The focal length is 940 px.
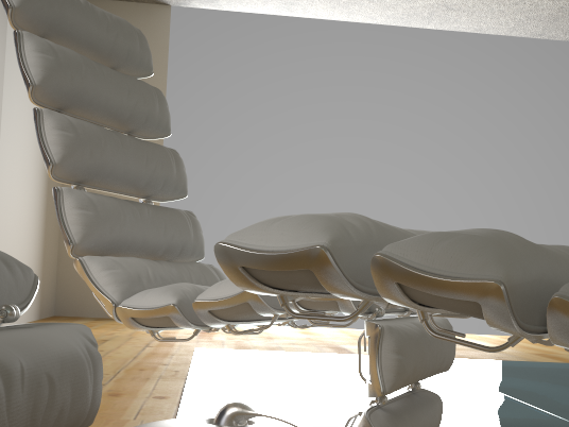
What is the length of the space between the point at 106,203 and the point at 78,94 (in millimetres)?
247

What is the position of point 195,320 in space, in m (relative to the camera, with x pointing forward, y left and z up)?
(1.75, 0.16, -0.20)

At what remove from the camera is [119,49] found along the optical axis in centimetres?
222

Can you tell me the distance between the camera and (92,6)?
84.3 inches

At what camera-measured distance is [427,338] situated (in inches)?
68.2

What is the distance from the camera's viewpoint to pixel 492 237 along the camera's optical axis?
2.71ft

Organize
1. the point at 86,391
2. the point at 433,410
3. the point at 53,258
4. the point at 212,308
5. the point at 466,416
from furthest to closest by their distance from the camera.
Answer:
the point at 53,258 > the point at 466,416 > the point at 433,410 > the point at 212,308 > the point at 86,391

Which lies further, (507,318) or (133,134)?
(133,134)

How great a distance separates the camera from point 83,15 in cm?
207

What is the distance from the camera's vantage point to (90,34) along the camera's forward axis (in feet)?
6.91

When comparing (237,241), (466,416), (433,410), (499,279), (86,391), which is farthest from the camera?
(466,416)

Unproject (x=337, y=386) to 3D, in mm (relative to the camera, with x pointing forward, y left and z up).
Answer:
(3283, -185, -607)

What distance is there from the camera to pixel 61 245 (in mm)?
7293

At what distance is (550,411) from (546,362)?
6.75 feet

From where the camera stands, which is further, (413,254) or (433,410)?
(433,410)

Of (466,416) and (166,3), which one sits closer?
(466,416)

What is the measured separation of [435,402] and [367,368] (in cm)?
206

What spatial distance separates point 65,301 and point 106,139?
18.2 feet

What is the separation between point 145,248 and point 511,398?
163 centimetres

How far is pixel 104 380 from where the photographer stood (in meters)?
3.14

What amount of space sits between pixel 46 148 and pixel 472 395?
1.89 meters

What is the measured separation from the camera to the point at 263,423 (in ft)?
6.38

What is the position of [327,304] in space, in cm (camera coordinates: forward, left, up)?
(162, -7, -16)
